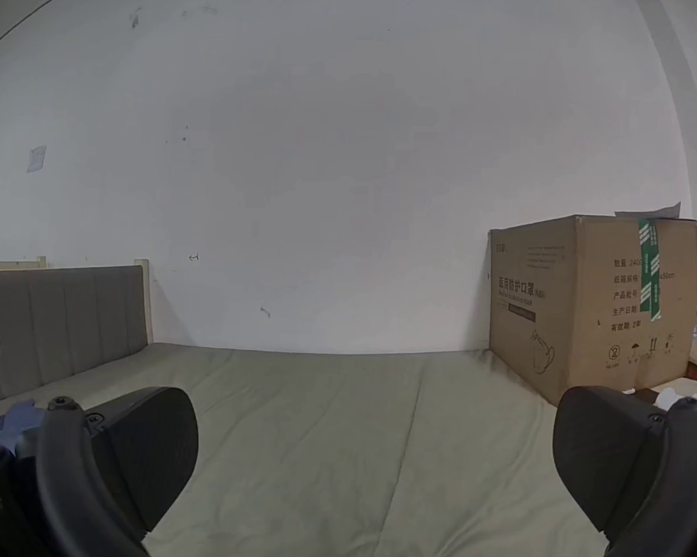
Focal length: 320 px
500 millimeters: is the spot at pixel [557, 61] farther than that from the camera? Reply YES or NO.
YES

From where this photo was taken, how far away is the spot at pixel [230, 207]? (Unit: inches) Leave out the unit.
50.9

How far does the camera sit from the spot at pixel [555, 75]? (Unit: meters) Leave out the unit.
1.122

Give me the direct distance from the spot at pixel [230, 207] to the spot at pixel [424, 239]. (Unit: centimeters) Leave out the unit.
82.5

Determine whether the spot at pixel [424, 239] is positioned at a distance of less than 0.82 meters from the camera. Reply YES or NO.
NO

